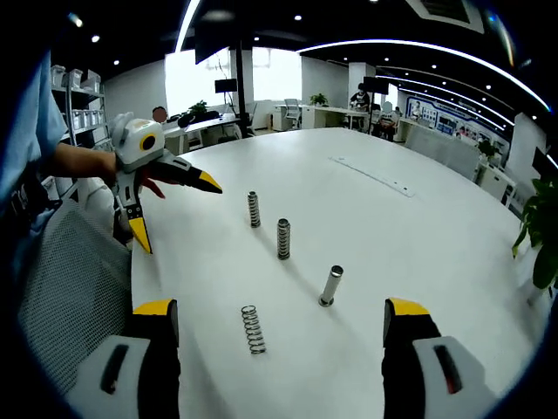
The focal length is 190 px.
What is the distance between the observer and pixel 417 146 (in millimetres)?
773

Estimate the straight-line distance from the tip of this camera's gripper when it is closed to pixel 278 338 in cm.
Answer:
6.6

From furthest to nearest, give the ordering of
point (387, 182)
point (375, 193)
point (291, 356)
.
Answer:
point (387, 182)
point (375, 193)
point (291, 356)

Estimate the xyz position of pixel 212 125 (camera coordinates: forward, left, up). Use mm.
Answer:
(837, 371, 481)

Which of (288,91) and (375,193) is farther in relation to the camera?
(288,91)

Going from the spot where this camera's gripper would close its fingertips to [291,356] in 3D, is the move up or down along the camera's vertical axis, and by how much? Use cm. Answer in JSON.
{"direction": "down", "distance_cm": 7.1}

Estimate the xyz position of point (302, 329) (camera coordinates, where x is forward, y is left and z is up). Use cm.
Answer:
(16.1, -2.0, -11.5)

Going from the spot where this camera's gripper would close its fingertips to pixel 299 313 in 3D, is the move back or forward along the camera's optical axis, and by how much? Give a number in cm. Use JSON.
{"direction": "forward", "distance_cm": 5.1}

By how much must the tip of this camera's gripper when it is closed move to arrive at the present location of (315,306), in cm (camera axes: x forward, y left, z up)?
(5.7, -3.2, -3.7)

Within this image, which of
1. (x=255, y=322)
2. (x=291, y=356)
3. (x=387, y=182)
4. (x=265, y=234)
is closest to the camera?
(x=291, y=356)

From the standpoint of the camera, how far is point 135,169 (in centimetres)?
19.9

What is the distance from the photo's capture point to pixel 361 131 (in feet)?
11.665

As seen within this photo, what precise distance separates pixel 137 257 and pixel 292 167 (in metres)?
0.434

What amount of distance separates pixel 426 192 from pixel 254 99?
15.891 feet

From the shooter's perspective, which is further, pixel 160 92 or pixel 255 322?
pixel 160 92

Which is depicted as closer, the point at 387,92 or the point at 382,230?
the point at 382,230

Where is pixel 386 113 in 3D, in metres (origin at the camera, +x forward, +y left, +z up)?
(3.223, -2.372, 2.332)

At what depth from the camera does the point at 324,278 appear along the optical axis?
21.3cm

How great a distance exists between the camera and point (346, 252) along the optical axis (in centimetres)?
24.5

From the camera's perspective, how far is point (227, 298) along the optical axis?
7.48 inches

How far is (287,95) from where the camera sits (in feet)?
14.262

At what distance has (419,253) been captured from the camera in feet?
0.760

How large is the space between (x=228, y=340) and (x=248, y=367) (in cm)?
3.7

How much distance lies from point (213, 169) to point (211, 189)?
0.821 ft

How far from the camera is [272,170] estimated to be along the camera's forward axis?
0.482 meters

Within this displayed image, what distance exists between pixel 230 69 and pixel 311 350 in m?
5.048

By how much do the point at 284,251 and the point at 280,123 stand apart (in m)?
4.664
